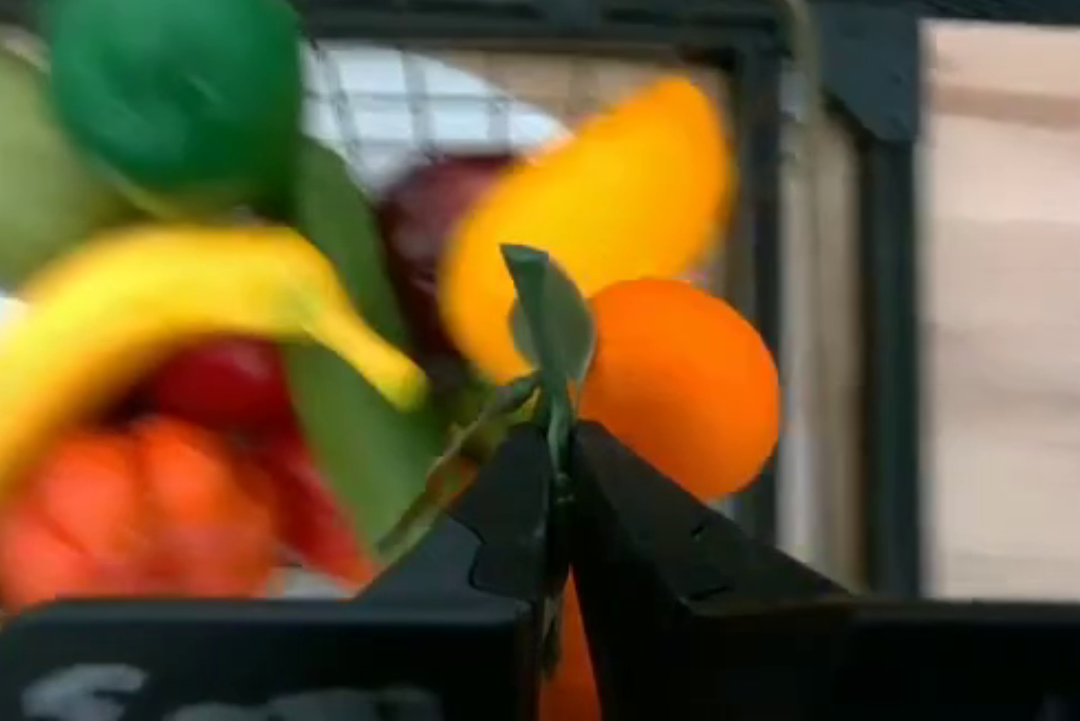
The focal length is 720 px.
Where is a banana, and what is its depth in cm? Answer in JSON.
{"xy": [162, 283], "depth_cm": 18.9}
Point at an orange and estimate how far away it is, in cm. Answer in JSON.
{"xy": [682, 380], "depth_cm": 11.9}
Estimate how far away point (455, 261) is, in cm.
19.3
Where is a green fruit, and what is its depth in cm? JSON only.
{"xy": [173, 34], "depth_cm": 15.3}
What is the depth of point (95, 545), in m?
0.179
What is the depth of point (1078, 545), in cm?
27.5
